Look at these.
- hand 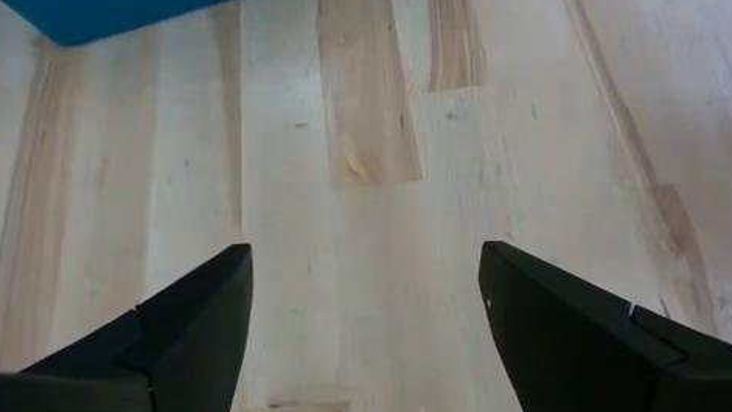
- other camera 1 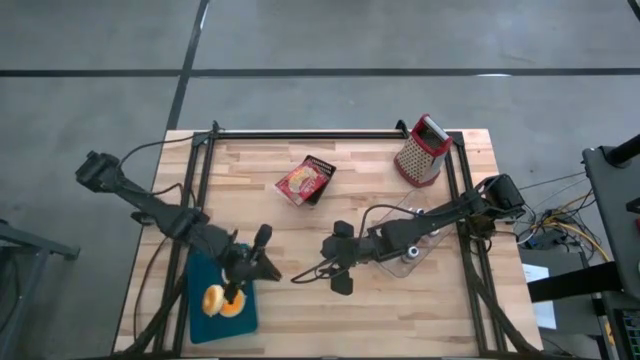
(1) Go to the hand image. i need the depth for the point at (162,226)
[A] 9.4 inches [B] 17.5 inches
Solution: [A] 9.4 inches
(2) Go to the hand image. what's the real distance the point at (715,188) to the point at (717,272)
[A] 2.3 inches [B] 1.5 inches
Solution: [B] 1.5 inches
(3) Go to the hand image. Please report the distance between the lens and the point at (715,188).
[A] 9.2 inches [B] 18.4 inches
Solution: [A] 9.2 inches
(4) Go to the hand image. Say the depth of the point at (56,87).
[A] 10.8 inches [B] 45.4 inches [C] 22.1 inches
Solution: [A] 10.8 inches
